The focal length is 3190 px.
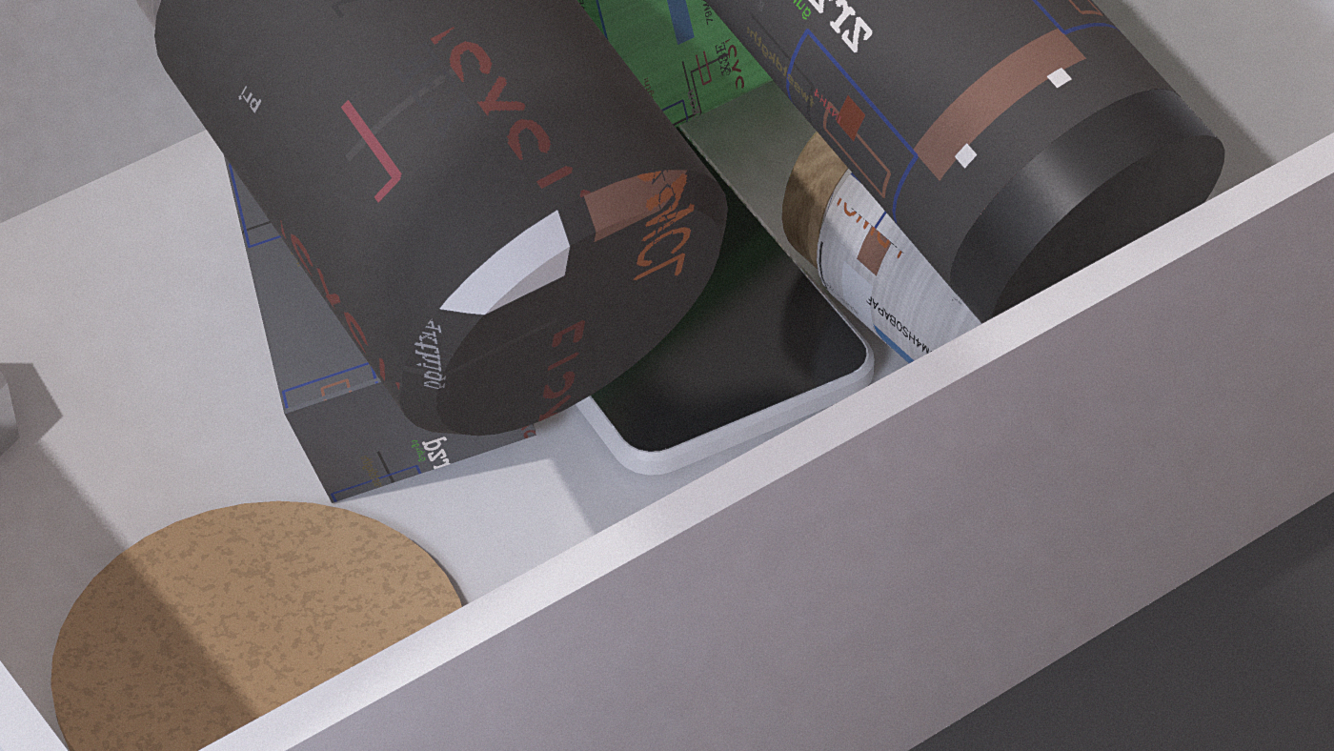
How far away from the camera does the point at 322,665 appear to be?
763 millimetres

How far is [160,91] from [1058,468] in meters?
0.303

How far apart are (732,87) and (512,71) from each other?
163mm

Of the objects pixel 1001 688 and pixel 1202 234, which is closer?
pixel 1202 234

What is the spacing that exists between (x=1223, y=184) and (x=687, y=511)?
29.0 centimetres

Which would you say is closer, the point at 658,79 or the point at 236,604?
the point at 236,604

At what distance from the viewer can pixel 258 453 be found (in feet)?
2.685

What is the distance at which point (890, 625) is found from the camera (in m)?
0.713

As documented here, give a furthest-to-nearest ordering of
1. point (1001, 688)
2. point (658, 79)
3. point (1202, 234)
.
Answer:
point (658, 79) > point (1001, 688) > point (1202, 234)

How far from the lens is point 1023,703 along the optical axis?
29.97 inches

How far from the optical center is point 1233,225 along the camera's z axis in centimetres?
70.2

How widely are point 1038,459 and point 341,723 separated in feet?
0.598

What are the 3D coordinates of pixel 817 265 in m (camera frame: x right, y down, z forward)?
(0.039, -0.029, 0.838)

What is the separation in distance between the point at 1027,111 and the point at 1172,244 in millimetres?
45

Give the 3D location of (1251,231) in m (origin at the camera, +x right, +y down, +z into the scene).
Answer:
(0.130, -0.032, 0.707)

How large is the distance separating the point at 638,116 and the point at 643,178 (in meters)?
0.021

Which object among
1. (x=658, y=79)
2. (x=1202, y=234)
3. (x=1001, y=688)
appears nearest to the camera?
(x=1202, y=234)

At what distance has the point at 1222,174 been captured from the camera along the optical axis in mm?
878

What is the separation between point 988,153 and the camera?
0.714 m

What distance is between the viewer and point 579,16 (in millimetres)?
731

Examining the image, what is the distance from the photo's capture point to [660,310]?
743 mm

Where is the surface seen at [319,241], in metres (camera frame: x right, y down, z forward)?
(-0.078, -0.030, 0.715)
